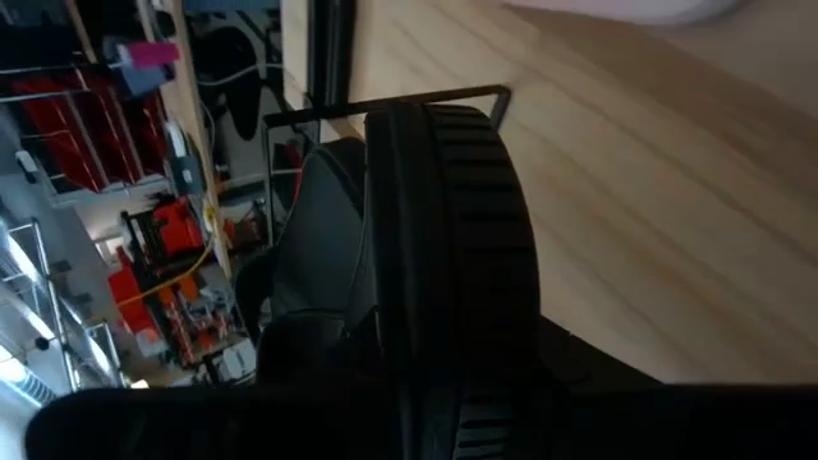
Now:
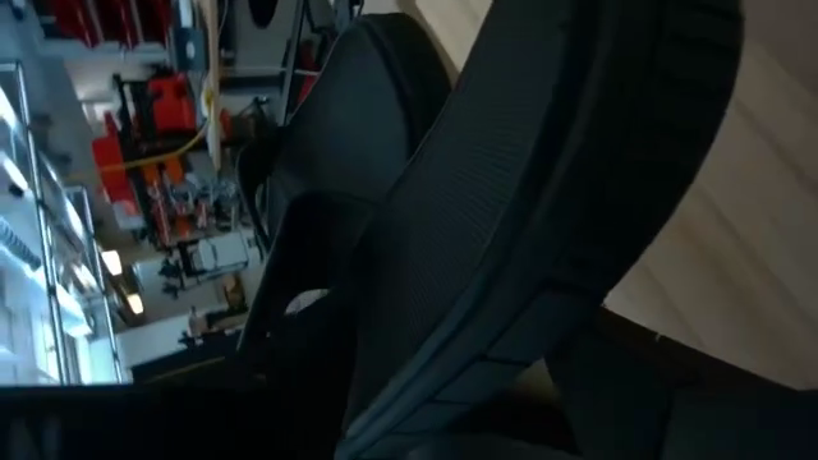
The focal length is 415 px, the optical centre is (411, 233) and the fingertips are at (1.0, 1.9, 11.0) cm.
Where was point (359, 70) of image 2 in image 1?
[326, 191]
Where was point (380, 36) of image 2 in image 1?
[335, 160]
